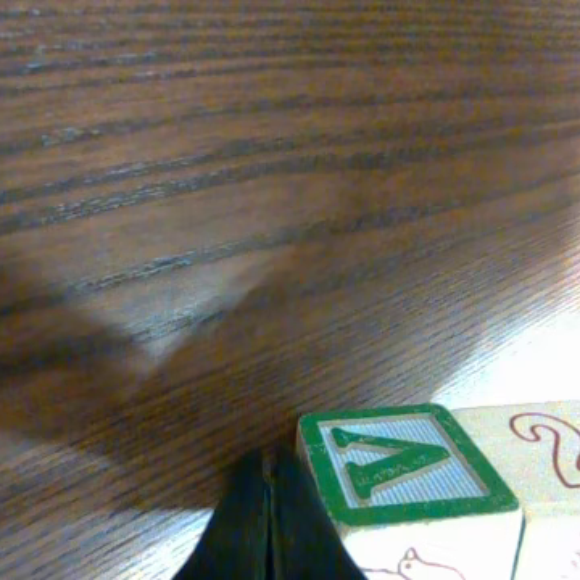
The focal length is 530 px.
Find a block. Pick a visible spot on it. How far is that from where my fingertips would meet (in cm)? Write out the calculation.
Where the fingertips would meet: pixel (270, 476), depth ≈ 9.5 cm
Block: pixel (419, 498), depth ≈ 8.0 cm
Ahead = object depth − fingertip depth = 8.0 − 9.5 = -1.5 cm
Right of the fingertips ≈ 2.3 cm
Down from the fingertips ≈ -0.2 cm
Straight-line distance = √(ahead² + right² + down²) = √((-1.5)² + 2.3² + (-0.2)²) = 2.8 cm
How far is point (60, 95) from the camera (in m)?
0.061
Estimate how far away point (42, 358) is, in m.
0.068
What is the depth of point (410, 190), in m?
0.102
